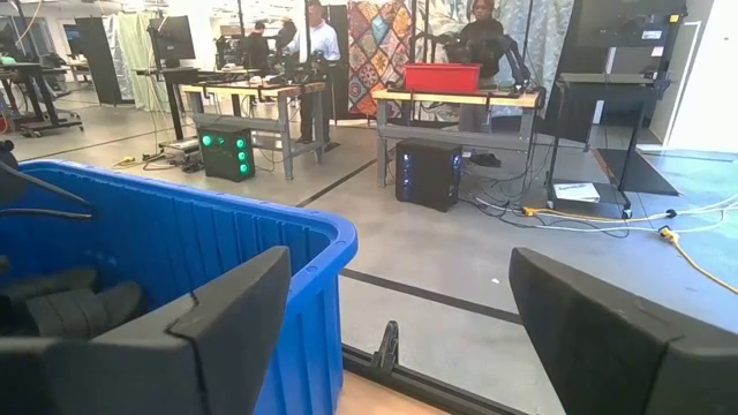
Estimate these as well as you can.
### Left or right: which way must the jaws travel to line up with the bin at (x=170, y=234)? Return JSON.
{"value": "left"}

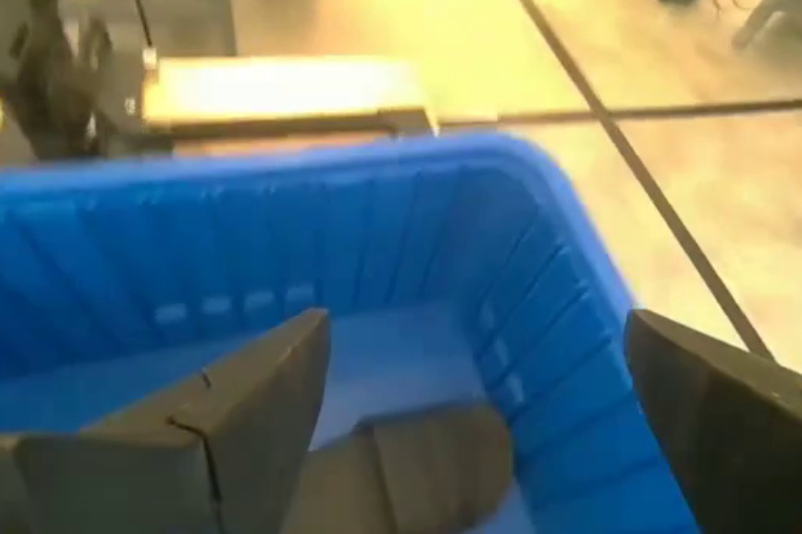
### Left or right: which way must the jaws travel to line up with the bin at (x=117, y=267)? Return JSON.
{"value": "left"}

